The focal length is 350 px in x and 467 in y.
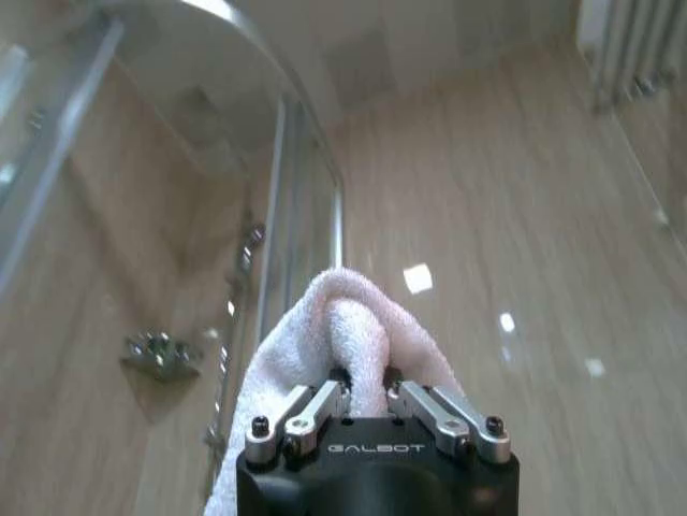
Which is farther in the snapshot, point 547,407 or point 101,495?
point 101,495

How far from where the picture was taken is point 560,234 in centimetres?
113.7

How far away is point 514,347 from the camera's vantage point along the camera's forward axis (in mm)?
1062

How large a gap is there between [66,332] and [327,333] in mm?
1371

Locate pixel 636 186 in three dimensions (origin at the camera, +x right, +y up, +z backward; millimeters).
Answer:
(913, 178, -1102)

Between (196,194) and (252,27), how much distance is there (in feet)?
3.022

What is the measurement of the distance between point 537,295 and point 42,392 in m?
1.580

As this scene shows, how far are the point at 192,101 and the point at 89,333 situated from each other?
832mm

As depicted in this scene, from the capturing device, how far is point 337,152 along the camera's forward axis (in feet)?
5.344

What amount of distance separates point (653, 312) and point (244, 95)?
5.170ft

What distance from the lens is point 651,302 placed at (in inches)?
38.14

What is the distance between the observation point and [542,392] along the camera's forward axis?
986mm

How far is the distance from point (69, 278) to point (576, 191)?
5.798ft

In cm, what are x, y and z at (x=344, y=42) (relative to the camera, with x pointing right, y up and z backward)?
(-2.0, 68.7, -145.3)

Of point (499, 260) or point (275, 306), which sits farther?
point (499, 260)

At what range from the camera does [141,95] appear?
1577 millimetres

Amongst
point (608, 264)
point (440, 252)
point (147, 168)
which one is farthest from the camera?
point (147, 168)

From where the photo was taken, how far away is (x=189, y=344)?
1.503 m

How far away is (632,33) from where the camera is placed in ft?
2.752

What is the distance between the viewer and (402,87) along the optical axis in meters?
1.581

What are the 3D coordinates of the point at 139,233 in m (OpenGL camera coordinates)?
(-0.913, 0.091, -1.504)

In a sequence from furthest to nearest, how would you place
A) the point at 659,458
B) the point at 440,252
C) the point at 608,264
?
1. the point at 440,252
2. the point at 608,264
3. the point at 659,458

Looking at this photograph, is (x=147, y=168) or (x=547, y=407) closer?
(x=547, y=407)
